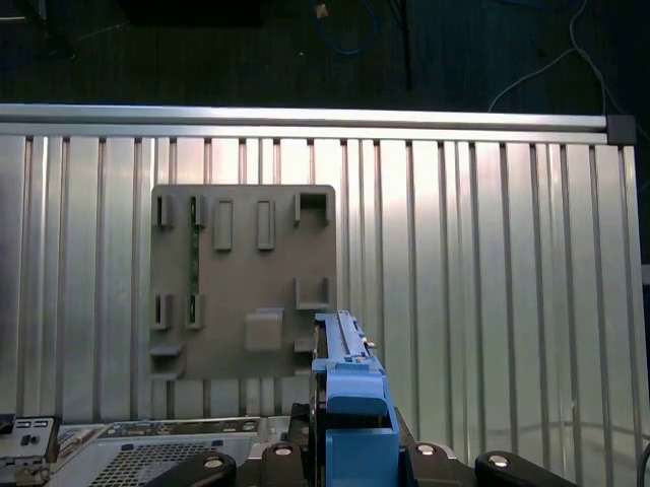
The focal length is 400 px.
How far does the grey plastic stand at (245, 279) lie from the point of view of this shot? That's 17.5 inches.
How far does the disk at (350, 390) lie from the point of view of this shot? That's 4.4 inches.
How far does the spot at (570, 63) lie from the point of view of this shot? That's 55.0 inches.
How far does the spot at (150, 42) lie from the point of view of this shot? That's 49.7 inches.
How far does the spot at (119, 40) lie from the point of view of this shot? That's 49.5 inches.
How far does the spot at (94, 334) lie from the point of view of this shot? That's 17.3 inches.
